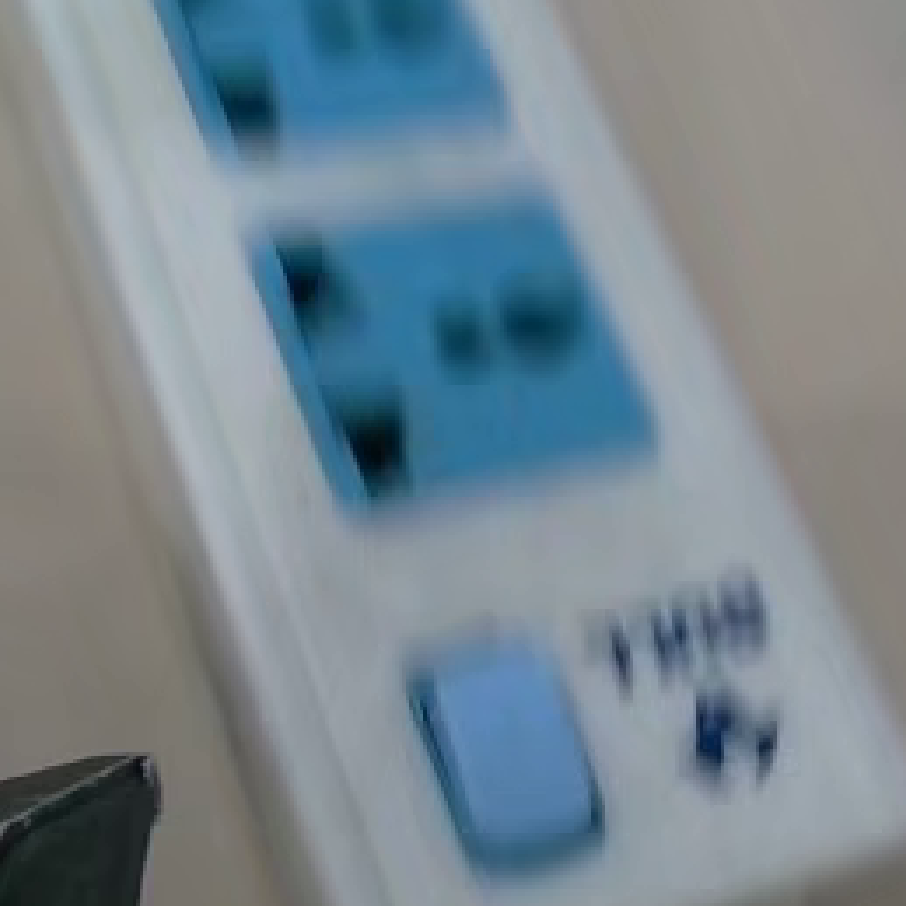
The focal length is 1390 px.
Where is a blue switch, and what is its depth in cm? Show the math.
Pixel: (505, 753)
Endpoints: (468, 636), (548, 860)
Size in the image = √((548 − 468)² + (860 − 636)²) = 238 px
Actual size ≈ 2.5 cm
Distance = focal length × actual size / size in the image = 1390 × 2.5 / 238 = 14.6 cm
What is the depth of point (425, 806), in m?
0.137
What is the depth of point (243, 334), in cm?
15.5
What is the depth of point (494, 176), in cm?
17.1
